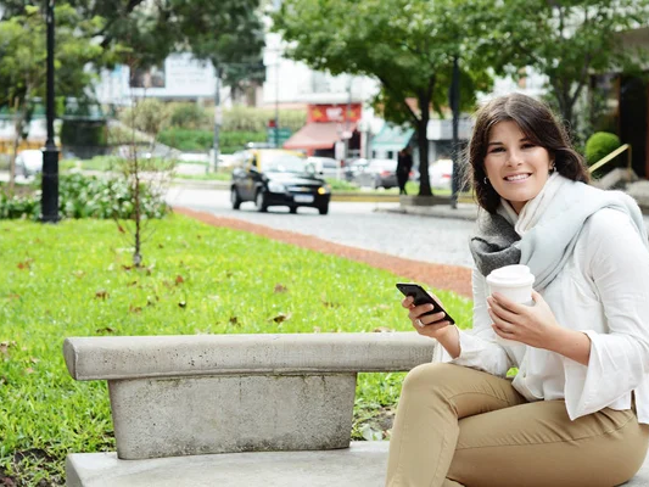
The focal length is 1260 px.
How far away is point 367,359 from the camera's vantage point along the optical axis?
4.15 m

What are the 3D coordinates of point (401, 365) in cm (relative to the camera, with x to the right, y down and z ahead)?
(26, 41, 422)

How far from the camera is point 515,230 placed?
3.44 metres

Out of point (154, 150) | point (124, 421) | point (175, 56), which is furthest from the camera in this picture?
point (175, 56)

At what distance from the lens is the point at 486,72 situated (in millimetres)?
33653

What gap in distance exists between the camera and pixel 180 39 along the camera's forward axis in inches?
1359

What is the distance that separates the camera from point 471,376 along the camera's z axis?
3.40 metres

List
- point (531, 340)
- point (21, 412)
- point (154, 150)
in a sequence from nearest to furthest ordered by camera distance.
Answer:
point (531, 340), point (21, 412), point (154, 150)

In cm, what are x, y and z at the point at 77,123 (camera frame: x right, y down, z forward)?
(-1337, -649, 6817)

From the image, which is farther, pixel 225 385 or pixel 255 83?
pixel 255 83

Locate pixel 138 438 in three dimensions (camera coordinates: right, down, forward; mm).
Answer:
(-597, 626, 4039)

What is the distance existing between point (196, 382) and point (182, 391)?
0.06 metres

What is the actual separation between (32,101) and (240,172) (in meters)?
6.69

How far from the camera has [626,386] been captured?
3.17m

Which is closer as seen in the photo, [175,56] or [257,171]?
[257,171]

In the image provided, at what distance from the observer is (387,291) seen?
9.45 metres

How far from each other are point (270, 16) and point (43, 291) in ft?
75.7

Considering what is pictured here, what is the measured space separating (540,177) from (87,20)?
30260mm

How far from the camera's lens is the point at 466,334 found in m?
3.54

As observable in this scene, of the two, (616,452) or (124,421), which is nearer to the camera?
(616,452)

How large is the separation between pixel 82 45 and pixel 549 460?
2664 centimetres

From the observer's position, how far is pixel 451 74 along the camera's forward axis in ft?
104

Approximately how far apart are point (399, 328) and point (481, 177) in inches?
153
